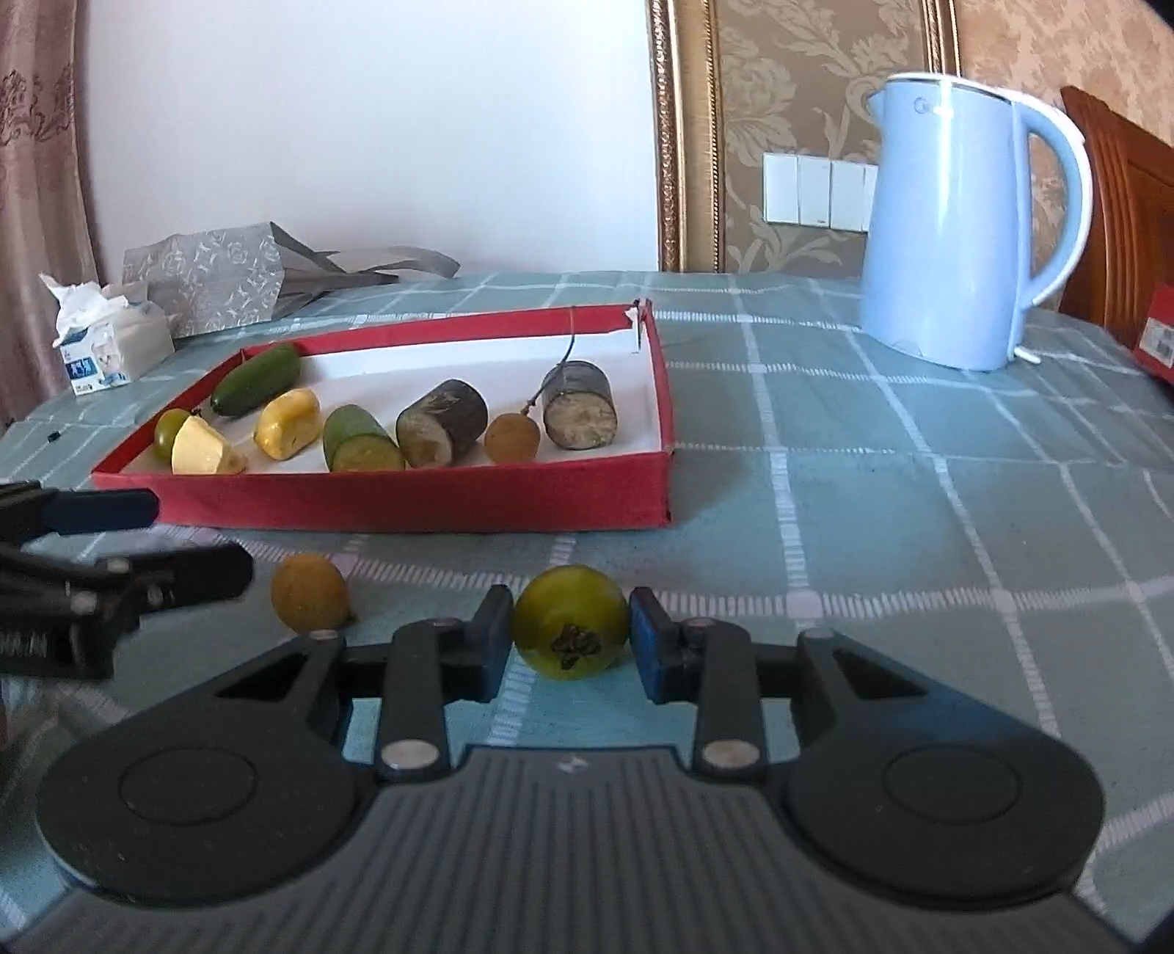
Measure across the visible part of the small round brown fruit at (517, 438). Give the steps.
Actual size ≈ 2.6 cm
Edge pixels: (484, 438), (540, 438)
Size in the image = 540 − 484 = 56 px
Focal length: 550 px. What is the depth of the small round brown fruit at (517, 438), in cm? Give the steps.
Depth = focal length × actual size / size in the image = 550 × 2.6 / 56 = 25.5 cm
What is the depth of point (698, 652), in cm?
9.4
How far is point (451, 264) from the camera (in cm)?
63.3
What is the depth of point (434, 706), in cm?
6.8
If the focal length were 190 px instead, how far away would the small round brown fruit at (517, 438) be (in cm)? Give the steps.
Depth = focal length × actual size / size in the image = 190 × 2.6 / 56 = 8.8 cm
